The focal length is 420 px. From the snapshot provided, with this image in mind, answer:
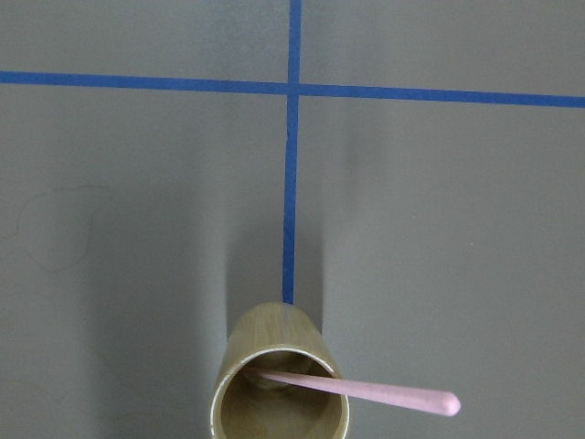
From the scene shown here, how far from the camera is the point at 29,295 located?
355mm

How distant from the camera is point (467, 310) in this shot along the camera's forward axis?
0.381 m

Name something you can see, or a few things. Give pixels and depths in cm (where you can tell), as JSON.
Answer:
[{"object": "chopstick", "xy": [365, 393], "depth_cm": 21.1}, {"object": "tan cup", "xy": [275, 324]}]

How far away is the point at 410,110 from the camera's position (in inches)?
14.79

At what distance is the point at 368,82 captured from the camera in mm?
373

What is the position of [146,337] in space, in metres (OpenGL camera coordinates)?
(-0.126, -0.102, -0.362)

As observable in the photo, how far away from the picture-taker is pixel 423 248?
0.378 metres

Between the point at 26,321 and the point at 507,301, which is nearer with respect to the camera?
the point at 26,321

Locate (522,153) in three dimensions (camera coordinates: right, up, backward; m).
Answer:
(0.207, 0.059, -0.383)

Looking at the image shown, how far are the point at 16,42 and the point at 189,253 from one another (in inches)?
8.99

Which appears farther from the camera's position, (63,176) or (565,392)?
(565,392)

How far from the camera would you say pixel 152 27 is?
14.17 inches

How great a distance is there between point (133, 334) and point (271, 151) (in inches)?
7.72

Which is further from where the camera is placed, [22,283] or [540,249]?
[540,249]

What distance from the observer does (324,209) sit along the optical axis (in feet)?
1.218

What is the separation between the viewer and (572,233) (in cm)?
38.7

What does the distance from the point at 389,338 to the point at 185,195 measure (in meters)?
0.220

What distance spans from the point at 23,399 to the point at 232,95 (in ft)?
1.028
